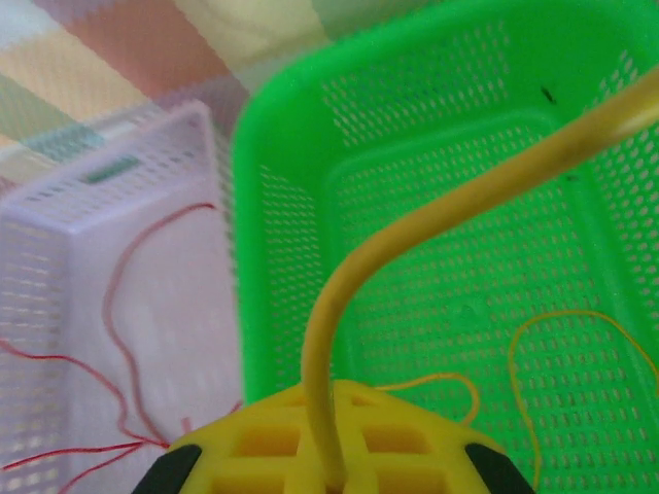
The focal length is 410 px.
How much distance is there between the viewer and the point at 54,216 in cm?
43.2

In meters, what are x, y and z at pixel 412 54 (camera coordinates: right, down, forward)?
(0.060, -0.134, 0.276)

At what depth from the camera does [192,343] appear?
369 millimetres

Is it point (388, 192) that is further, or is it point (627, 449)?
point (388, 192)

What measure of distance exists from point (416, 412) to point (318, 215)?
273mm

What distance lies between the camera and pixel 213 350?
14.15 inches

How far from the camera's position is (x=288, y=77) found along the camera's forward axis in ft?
0.947

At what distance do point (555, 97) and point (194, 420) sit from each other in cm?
38.8

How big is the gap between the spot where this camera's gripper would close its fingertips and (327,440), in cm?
3.5

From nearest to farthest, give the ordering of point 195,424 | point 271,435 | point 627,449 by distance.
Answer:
point 271,435, point 627,449, point 195,424

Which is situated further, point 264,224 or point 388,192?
point 388,192

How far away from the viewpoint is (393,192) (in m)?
0.336

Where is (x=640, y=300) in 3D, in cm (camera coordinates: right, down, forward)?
(19.5, 3.2, 24.7)

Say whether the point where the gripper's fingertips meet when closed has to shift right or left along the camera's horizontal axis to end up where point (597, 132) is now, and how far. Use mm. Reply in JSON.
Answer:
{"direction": "right", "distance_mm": 25}

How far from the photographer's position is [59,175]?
0.377 metres

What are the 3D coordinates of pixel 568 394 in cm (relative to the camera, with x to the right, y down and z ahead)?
(15.7, 9.4, 25.8)

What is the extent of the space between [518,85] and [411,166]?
97 mm

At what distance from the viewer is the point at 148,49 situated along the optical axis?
0.315 m

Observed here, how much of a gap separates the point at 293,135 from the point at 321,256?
3.86 inches

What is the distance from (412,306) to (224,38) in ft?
0.819

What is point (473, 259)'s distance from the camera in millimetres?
300

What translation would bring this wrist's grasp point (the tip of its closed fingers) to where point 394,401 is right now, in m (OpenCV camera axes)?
(0.012, -0.005, -0.014)

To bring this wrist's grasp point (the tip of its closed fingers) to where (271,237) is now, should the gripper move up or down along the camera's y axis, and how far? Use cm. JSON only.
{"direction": "up", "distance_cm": 4.3}

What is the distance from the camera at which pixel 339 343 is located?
311 mm

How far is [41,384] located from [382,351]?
1.064 ft

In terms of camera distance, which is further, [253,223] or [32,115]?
[32,115]

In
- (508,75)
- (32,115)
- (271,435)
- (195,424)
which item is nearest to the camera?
(271,435)
